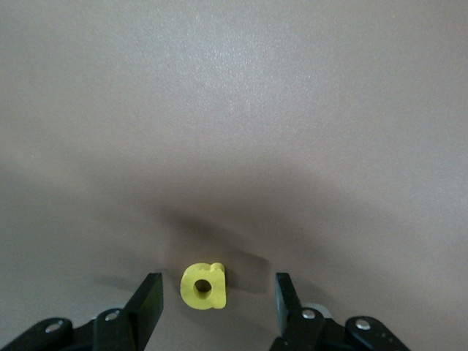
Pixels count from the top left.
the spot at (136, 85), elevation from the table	0.0 centimeters
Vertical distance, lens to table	15.1 centimeters
